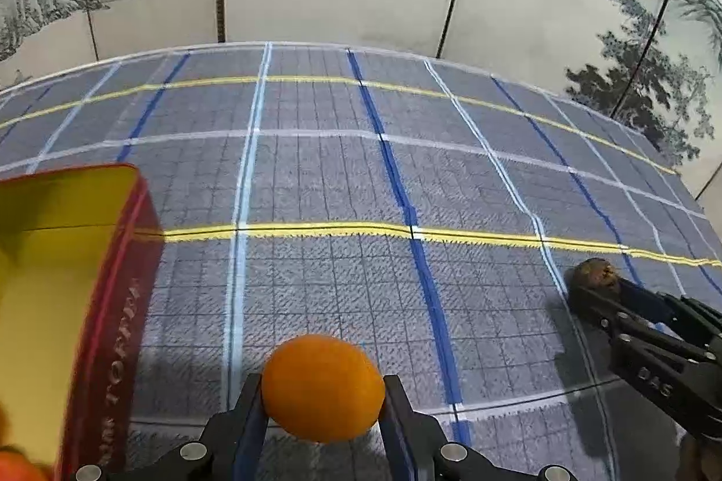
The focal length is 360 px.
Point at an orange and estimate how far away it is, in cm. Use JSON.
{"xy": [321, 389], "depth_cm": 9.4}
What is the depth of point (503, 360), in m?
0.17
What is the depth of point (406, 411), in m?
0.09
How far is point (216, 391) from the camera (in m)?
0.15
